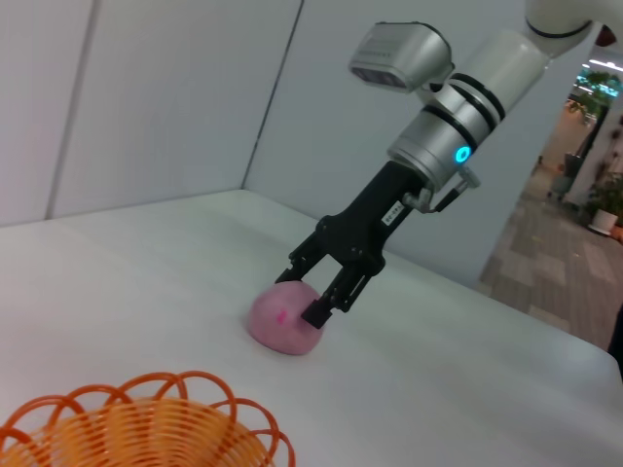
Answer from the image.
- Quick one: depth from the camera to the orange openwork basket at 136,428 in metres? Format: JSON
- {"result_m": 0.313}
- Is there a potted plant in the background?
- Yes, on the right.
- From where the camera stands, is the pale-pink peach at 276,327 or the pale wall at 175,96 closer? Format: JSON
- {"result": "pale-pink peach"}
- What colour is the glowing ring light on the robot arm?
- The glowing ring light is blue.
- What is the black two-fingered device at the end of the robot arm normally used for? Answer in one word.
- Gripping
